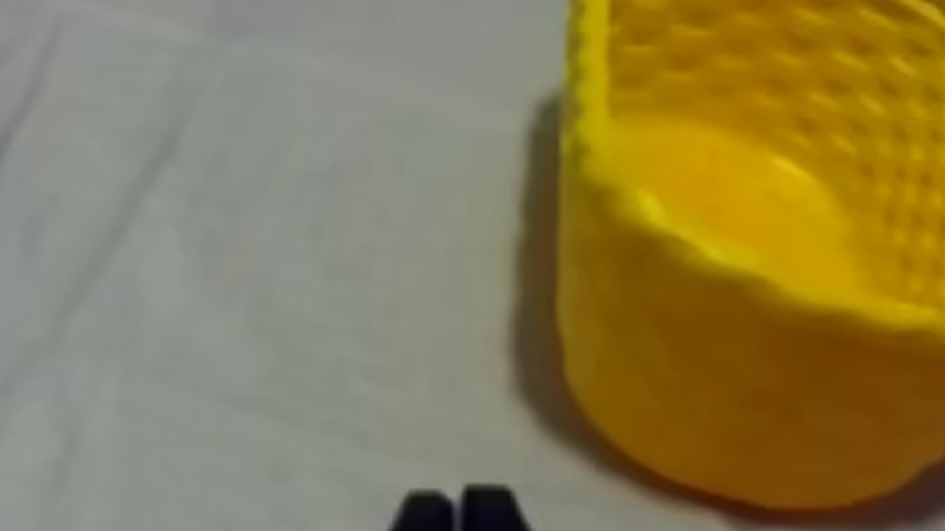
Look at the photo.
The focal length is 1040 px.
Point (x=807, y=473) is 2.8 cm above the work surface.
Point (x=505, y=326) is 0.0 cm above the work surface.
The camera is 25.4 cm above the work surface.
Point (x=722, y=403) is 5.1 cm above the work surface.
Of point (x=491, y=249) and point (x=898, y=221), point (x=491, y=249) is lower.
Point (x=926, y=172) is 4.5 cm above the work surface.
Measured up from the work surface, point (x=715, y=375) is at 6.2 cm.
